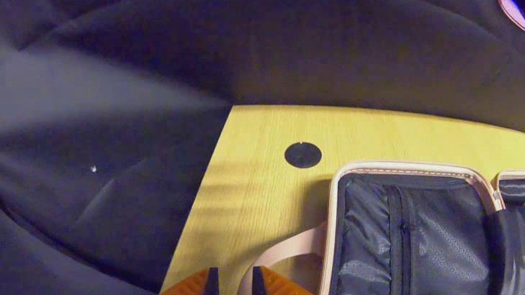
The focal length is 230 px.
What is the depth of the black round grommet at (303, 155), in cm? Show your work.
Real size ≈ 5.8 cm
Edge pixels: (284, 155), (321, 155)
Size in the image = 321 − 284 = 37 px
Distance = focal length × real size / size in the image = 230 × 5.8 / 37 = 36.1 cm
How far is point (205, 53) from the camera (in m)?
0.291
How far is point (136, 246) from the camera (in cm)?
44.0
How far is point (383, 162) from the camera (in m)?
0.235
